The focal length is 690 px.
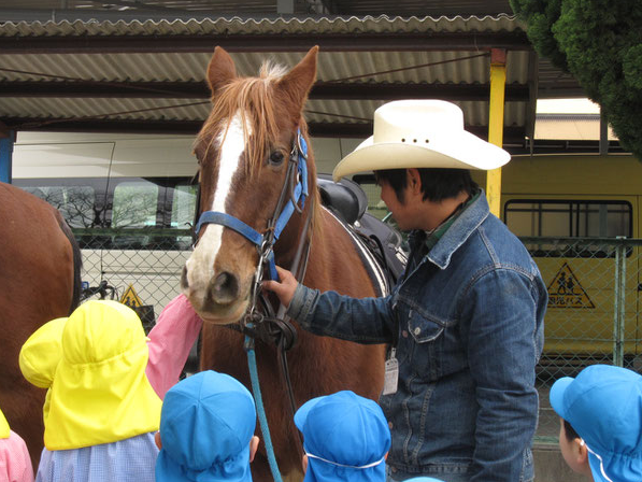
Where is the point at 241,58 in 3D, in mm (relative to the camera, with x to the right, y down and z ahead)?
(-792, -1810, 6896)

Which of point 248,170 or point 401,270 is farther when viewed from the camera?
point 401,270

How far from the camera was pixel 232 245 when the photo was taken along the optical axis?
215cm

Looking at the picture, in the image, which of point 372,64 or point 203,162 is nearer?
point 203,162

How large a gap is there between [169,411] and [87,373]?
0.47 m

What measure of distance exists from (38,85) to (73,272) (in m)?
4.95

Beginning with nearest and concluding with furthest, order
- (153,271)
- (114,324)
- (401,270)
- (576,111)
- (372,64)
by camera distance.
(114,324), (401,270), (372,64), (153,271), (576,111)

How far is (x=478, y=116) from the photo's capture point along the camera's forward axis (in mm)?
8363

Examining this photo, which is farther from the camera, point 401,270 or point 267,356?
point 401,270

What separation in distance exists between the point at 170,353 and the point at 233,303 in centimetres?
85

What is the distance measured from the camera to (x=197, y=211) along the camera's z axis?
2572mm

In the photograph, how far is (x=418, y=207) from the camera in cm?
196

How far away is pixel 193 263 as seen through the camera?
205 centimetres

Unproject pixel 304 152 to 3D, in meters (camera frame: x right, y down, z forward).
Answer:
(-0.06, -0.32, 2.54)

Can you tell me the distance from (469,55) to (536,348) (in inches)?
194

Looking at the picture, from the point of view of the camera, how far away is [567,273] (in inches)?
377

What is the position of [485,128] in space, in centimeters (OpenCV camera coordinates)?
(203, -138, 861)

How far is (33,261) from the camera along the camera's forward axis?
3.49 meters

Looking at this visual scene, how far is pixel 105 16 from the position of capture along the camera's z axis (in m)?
8.86

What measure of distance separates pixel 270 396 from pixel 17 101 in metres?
7.25

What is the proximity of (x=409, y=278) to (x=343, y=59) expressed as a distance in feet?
16.6

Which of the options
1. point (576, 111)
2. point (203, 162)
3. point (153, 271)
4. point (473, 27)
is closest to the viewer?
point (203, 162)

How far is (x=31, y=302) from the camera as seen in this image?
3.46 metres
